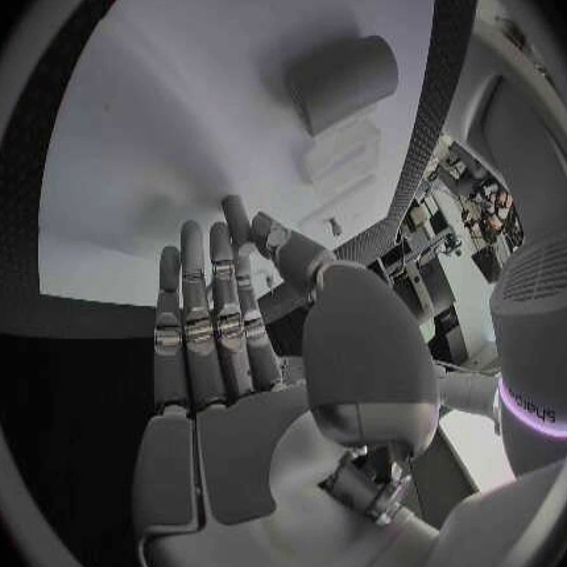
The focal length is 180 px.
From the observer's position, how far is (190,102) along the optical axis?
0.068 m

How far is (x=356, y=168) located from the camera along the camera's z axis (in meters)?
0.169

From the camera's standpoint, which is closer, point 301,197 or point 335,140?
point 335,140

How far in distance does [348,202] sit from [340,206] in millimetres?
12

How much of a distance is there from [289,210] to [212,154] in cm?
10.7

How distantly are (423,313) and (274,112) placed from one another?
4.662 ft

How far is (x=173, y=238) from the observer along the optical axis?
145 millimetres

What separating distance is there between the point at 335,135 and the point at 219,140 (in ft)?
0.296

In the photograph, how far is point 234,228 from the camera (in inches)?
4.80

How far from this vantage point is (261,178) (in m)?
0.140

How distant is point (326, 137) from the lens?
12.3 centimetres

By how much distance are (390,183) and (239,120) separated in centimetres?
23.7

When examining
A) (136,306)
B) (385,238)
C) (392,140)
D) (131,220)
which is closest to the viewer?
(131,220)

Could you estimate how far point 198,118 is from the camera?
7.7 cm

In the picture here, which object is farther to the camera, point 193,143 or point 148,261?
point 148,261

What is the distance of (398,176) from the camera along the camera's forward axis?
21.4cm

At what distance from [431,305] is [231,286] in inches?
57.32

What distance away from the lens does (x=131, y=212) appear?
0.098m

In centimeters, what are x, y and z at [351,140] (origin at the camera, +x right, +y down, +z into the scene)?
(5.9, -10.1, 13.1)

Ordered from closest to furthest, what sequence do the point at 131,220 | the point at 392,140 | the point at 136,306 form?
the point at 131,220 < the point at 392,140 < the point at 136,306

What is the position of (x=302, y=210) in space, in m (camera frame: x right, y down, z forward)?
(0.023, -0.070, 0.203)

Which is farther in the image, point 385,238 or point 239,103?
point 385,238

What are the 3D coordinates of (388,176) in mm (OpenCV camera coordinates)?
(146, -121, 205)
